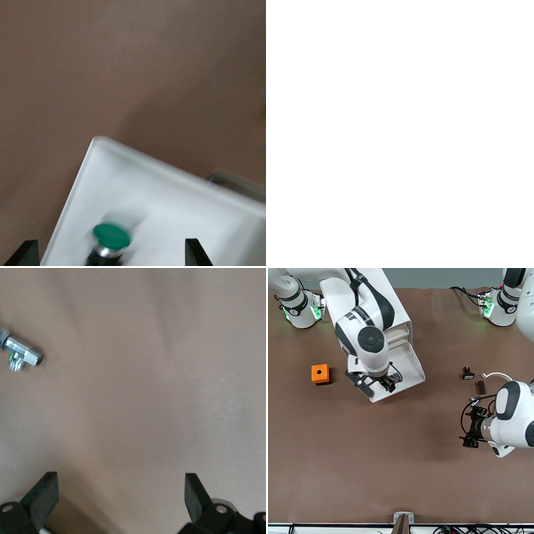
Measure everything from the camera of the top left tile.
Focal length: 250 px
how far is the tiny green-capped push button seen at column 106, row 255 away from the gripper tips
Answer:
5.9 in
